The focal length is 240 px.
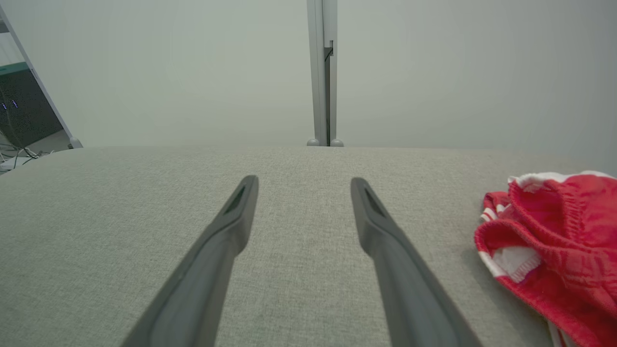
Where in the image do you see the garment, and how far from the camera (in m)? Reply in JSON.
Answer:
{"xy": [559, 250], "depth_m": 0.126}

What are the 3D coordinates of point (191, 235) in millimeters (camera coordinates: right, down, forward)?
(-115, 63, 233)

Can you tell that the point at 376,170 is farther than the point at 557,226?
Yes

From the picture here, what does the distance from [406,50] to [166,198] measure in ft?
1.909

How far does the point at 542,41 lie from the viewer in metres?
0.487

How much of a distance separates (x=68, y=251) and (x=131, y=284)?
9.8cm

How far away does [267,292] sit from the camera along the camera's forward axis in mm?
180

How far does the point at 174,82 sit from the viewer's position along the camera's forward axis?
2.320 feet

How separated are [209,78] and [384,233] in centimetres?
73.7

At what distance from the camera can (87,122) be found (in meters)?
0.836

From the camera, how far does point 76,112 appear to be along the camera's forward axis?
0.819 m

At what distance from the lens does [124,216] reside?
26.3 cm

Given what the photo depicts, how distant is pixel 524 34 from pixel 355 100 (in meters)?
0.388

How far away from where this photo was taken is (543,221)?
0.167 meters

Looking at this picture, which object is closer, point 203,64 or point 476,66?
point 476,66

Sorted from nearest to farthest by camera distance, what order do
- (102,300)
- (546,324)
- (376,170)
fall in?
(546,324) → (102,300) → (376,170)

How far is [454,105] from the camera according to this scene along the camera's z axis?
0.596 m

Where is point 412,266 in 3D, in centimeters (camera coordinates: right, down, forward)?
(3.0, 2.7, 6.8)
